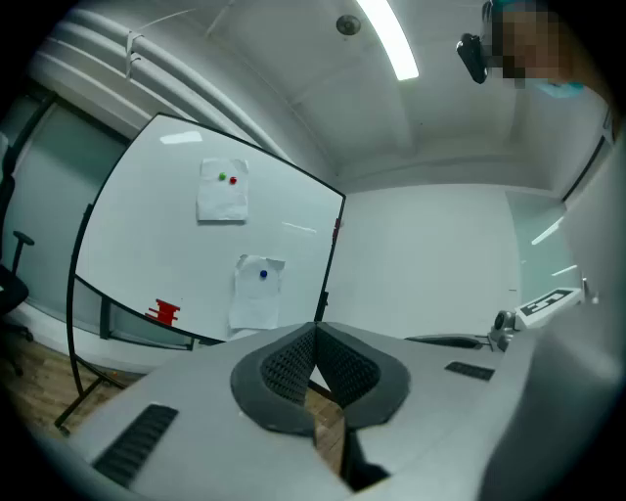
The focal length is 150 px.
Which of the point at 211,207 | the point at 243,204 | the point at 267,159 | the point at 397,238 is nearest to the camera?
the point at 211,207

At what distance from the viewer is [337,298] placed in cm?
158.1

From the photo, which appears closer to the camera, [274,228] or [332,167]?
[274,228]

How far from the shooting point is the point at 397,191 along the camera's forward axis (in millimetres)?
1677

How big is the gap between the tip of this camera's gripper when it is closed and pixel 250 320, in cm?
56.0

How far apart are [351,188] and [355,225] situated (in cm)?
77.7

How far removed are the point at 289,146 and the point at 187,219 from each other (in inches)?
71.69

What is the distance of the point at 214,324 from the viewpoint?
476 mm

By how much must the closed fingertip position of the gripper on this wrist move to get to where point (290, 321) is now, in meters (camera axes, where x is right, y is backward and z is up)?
(-0.116, -0.514, -0.269)

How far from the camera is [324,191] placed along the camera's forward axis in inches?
31.50

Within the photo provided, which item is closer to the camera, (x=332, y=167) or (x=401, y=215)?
(x=401, y=215)

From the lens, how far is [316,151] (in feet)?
7.091

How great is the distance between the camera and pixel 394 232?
4.882 feet

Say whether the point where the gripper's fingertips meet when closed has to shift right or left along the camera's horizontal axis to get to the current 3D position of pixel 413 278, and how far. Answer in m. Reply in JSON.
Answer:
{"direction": "right", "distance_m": 0.889}

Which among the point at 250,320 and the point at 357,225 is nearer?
the point at 250,320

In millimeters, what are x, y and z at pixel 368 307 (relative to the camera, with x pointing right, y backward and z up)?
(521, -1347, -564)

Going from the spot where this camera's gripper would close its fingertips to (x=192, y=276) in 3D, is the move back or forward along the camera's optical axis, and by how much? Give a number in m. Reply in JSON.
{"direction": "forward", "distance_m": 0.352}

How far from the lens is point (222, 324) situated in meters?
0.491

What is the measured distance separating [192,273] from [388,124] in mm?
2615

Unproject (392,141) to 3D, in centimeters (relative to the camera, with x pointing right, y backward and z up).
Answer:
(116.9, -177.5, 164.3)

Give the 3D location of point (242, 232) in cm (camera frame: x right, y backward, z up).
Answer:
(-30.2, -57.3, 7.4)

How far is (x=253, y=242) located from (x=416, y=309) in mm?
1342

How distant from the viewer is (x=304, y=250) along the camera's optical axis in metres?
0.700

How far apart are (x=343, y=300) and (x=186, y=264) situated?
56.13 inches

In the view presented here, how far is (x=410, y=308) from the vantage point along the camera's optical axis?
1110 millimetres

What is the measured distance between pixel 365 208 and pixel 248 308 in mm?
1815

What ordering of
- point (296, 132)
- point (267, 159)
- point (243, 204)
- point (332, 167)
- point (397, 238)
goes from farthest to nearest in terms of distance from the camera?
point (332, 167) > point (296, 132) > point (397, 238) > point (267, 159) > point (243, 204)
